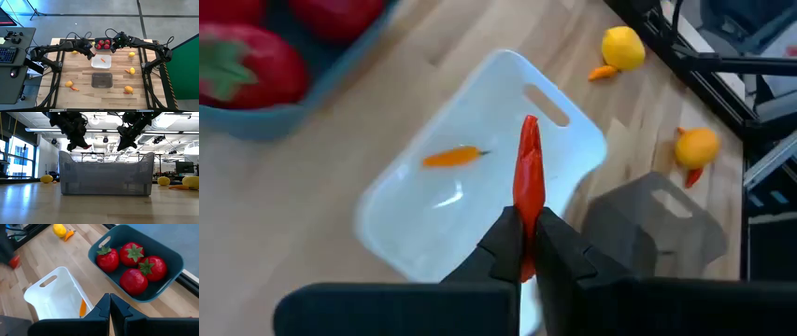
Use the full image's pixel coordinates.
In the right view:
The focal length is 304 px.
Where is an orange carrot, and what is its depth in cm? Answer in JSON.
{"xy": [451, 156], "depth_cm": 28.7}
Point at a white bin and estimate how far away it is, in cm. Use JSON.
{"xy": [479, 121], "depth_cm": 31.2}
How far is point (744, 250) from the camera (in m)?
0.501
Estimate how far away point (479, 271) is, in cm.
6.1
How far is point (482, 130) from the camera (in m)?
0.312
